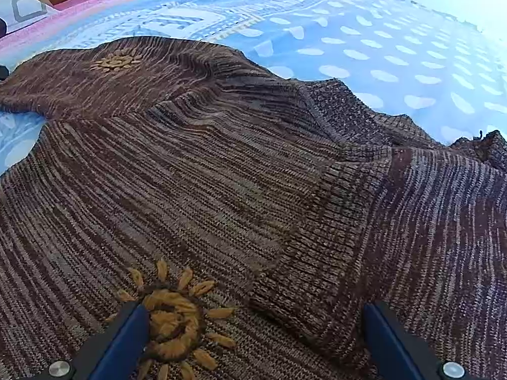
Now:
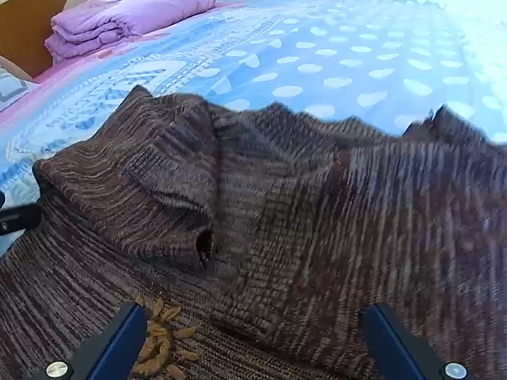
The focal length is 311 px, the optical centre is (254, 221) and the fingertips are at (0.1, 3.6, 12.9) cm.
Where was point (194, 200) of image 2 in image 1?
[233, 159]
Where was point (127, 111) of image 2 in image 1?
[162, 50]
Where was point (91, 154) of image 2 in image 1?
[112, 88]
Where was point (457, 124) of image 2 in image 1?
out of view
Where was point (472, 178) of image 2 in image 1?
out of view
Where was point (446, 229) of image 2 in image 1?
[487, 253]
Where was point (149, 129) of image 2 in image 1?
[184, 74]
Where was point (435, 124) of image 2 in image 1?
[483, 145]
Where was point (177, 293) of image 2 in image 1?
[210, 263]
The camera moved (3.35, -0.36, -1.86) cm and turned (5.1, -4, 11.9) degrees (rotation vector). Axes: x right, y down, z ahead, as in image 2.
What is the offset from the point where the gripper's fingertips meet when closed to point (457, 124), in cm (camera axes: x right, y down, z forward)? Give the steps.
Same point in image 1: out of view, so can't triangulate
Depth by eye ≈ 16.3 cm
Right of the camera ≈ 13.2 cm
Down from the camera ≈ -6.3 cm
From the fingertips = (right, down, depth) - fingertips = (13.2, -6.3, 16.3) - (0.1, 3.6, 12.9) = (13.1, -9.9, 3.4) cm
Between the fingers? no
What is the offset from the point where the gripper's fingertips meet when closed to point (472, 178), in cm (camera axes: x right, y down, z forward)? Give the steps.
Same point in image 1: out of view, so can't triangulate
Depth by eye ≈ 14.6 cm
Right of the camera ≈ 12.6 cm
Down from the camera ≈ -2.5 cm
From the fingertips = (right, down, depth) - fingertips = (12.6, -2.5, 14.6) - (0.1, 3.6, 12.9) = (12.5, -6.1, 1.7) cm
Between the fingers? no
